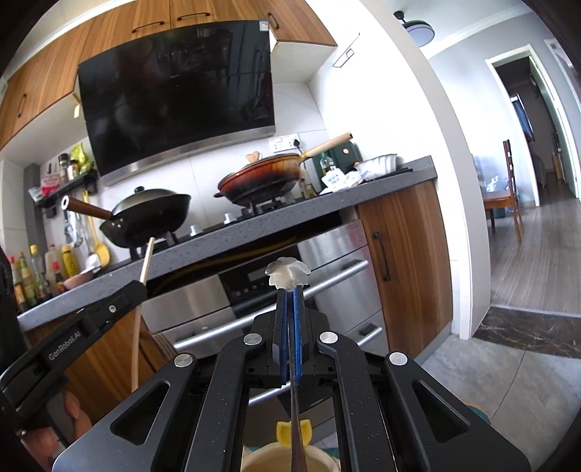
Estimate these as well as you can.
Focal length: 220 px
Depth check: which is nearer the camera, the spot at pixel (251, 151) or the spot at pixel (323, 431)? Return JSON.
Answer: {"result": "spot at pixel (323, 431)"}
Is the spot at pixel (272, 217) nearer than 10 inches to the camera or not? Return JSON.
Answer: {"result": false}
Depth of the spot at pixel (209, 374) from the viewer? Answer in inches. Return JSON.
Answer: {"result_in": 2.6}
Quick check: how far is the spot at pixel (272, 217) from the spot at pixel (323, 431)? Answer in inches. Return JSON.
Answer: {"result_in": 29.0}
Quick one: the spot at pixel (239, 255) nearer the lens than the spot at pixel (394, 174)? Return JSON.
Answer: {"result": true}
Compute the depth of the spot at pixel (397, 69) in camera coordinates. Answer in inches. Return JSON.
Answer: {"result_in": 24.5}
